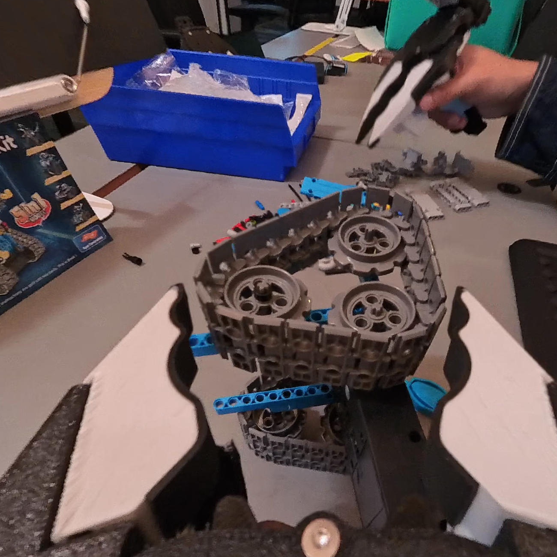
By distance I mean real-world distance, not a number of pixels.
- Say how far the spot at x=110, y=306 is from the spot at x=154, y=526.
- around 30.5 centimetres
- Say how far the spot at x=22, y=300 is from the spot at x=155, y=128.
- around 27.7 centimetres
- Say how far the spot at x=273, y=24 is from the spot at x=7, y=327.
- around 512.6 centimetres
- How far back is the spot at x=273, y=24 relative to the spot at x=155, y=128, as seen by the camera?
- around 397.7 centimetres
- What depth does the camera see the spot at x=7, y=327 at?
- around 32.5 centimetres
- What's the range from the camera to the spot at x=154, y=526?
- around 6.0 centimetres
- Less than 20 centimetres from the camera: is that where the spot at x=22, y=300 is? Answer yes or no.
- no
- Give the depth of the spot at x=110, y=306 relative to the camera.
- around 33.8 centimetres
